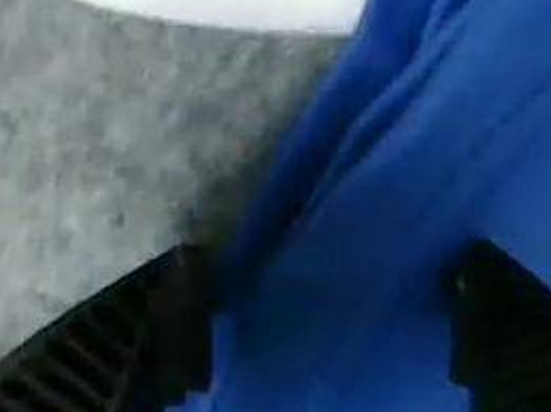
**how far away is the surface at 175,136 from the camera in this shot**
11.3 centimetres

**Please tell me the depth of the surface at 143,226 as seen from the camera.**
12.1 centimetres

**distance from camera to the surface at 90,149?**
11.4 centimetres

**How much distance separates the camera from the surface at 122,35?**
10.5 centimetres

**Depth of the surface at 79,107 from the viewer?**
11.1 centimetres

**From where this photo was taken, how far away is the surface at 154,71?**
10.8 centimetres

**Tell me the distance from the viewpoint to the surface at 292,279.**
11.5 centimetres

